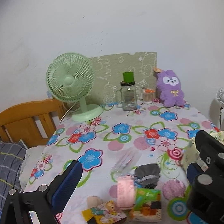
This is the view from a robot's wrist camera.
### distance camera the green tissue pack at (147, 205)
Use centimetres.
approximately 17.9 cm

### distance camera the small jar at (148, 95)
Use centimetres.
approximately 64.2 cm

### distance camera the yellow pack at (103, 216)
Use centimetres.
approximately 17.0 cm

### distance camera point (177, 87)
Use centimetres.
approximately 58.2 cm

